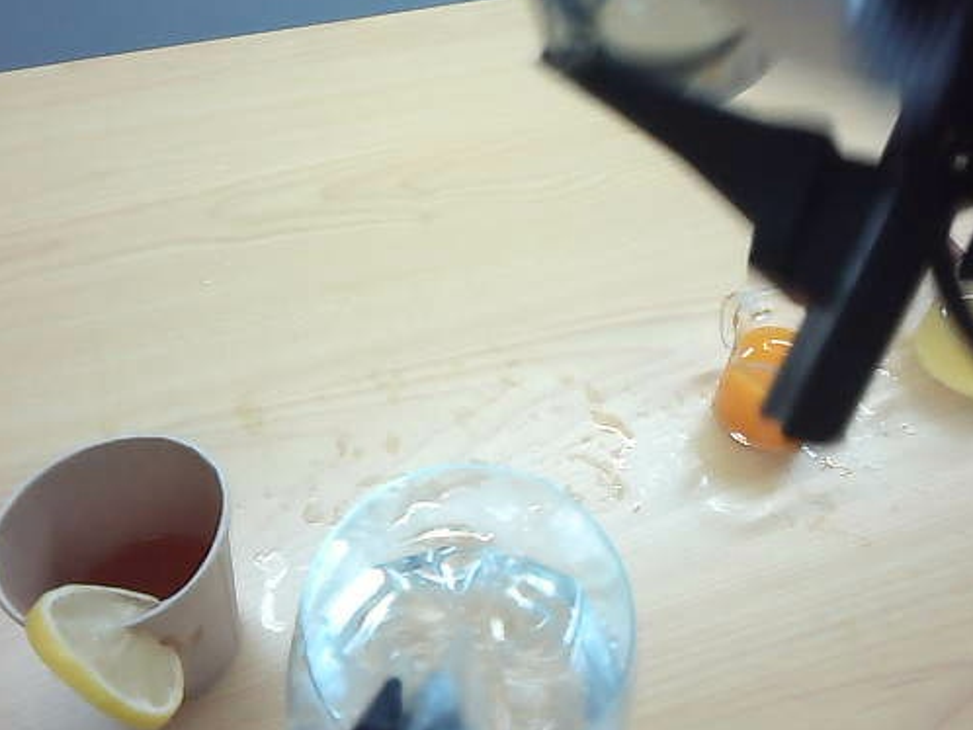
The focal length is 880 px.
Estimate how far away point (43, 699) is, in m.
0.348
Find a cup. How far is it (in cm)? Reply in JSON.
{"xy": [126, 514], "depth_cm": 33.9}
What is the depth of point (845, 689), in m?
0.367
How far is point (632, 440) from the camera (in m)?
0.442
